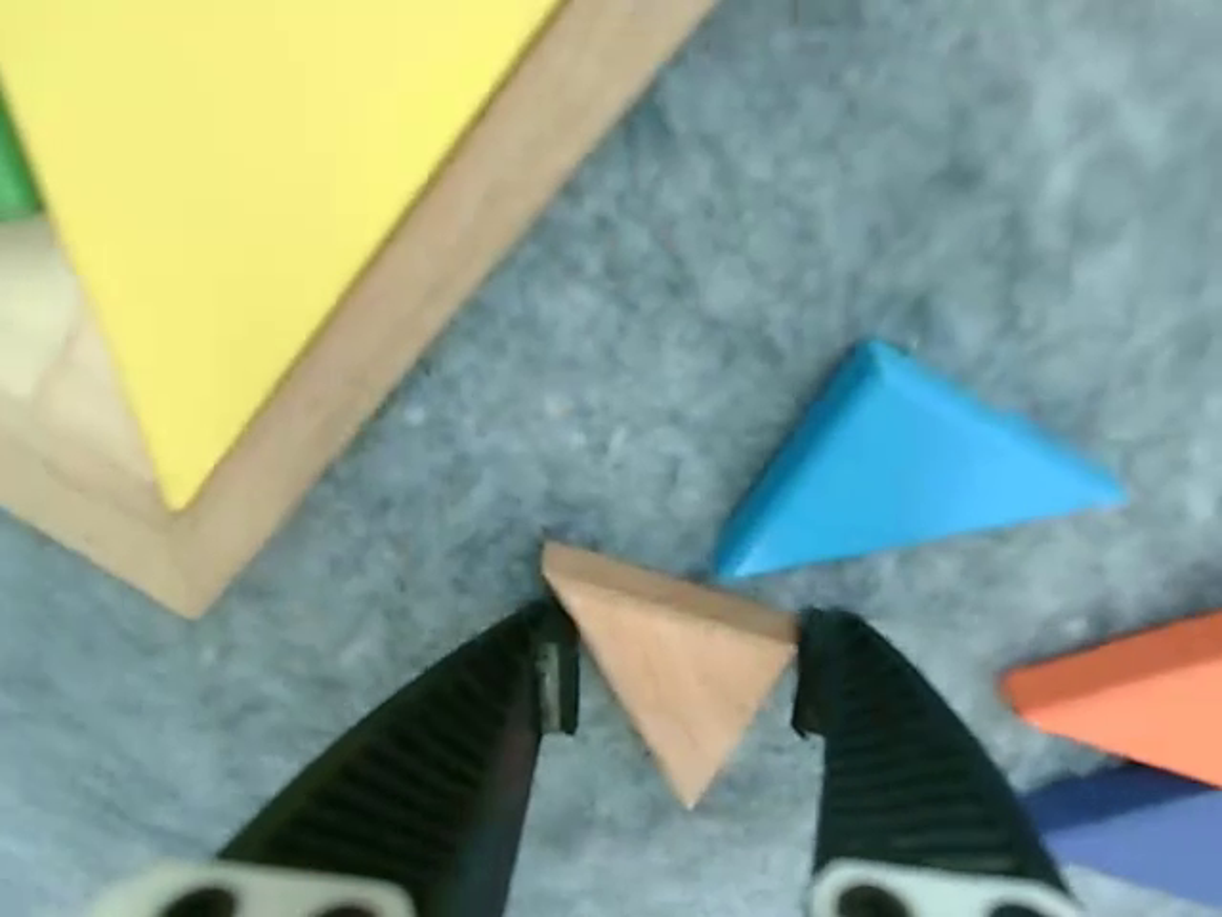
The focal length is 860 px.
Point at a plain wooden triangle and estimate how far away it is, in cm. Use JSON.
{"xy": [673, 660], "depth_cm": 11.1}
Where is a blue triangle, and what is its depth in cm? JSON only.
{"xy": [898, 469], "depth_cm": 9.5}
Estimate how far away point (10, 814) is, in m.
0.143
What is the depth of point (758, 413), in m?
0.102
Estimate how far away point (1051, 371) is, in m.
0.099
